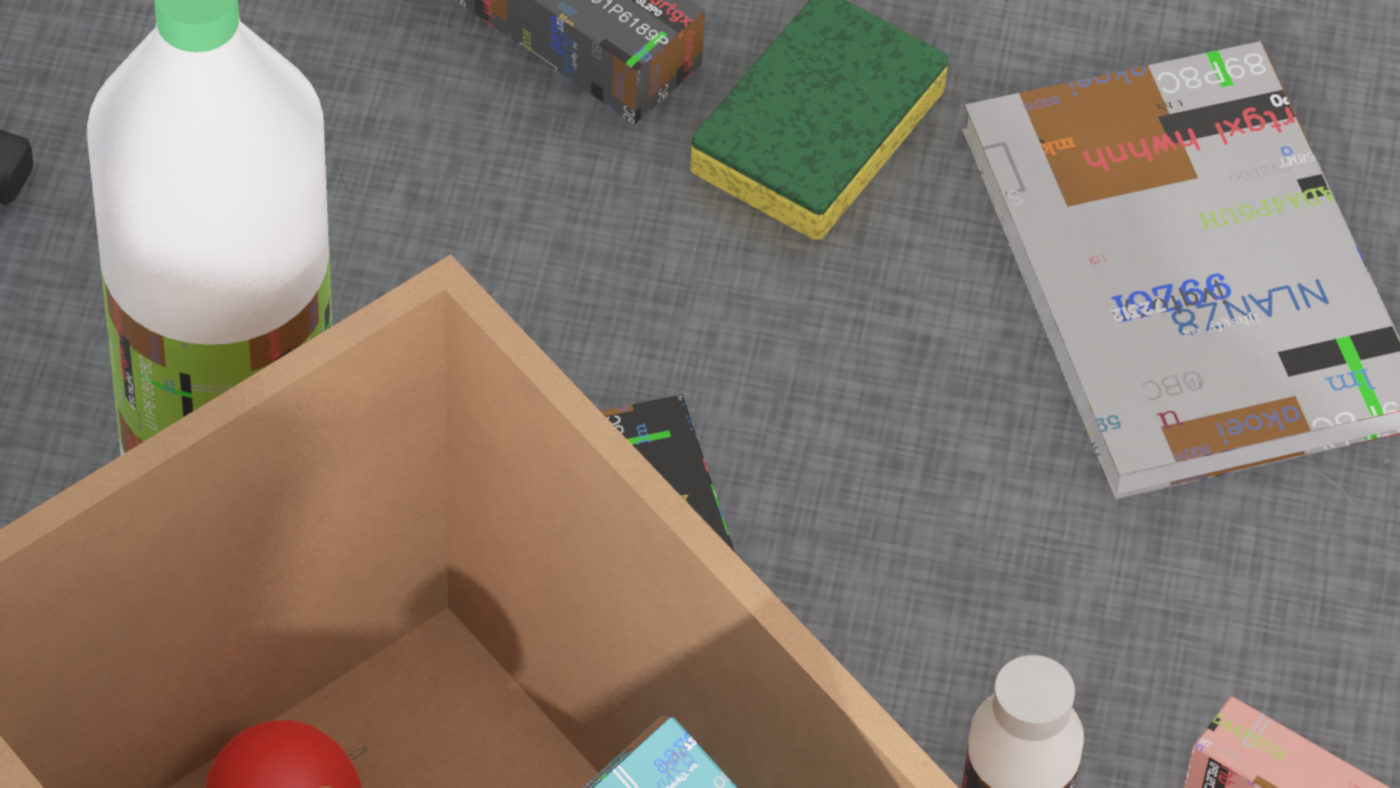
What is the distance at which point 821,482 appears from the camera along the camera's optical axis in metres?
2.03

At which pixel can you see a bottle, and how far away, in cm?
[205,213], 180.4 cm

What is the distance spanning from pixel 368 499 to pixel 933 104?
1.282ft

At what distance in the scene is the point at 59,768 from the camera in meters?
1.86

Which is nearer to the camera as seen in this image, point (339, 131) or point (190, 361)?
point (190, 361)

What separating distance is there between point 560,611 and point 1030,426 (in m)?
0.26

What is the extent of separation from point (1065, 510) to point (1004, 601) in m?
0.05

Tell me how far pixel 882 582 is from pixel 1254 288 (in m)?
0.21

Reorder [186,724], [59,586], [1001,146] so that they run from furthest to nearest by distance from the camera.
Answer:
[1001,146], [186,724], [59,586]

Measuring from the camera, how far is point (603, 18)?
211.9 centimetres

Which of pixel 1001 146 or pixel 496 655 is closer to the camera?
pixel 496 655

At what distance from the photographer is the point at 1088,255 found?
2.08 meters

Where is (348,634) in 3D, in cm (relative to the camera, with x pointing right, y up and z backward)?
(-13.9, -9.5, -194.4)

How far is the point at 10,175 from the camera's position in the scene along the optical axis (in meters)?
2.08

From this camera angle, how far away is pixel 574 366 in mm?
2059

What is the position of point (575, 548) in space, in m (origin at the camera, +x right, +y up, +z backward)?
(-0.047, -0.058, -1.836)

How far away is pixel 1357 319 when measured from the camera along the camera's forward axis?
206.6 centimetres

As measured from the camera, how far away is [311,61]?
2149 millimetres
